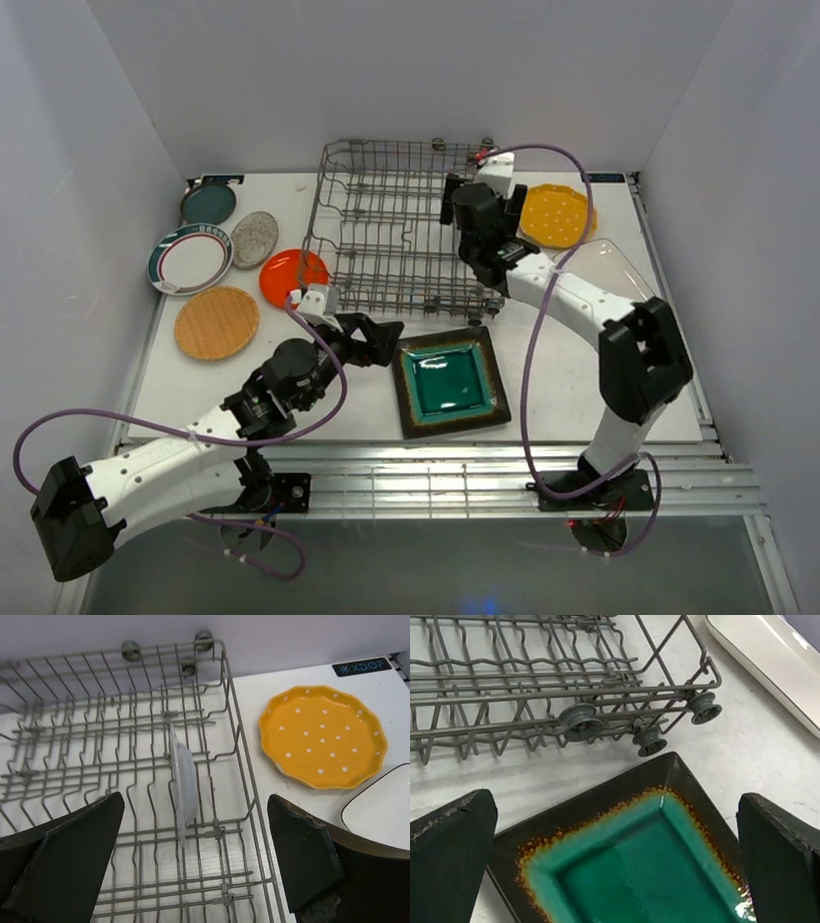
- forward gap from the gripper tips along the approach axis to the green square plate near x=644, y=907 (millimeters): 46
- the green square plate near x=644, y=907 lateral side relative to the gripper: right
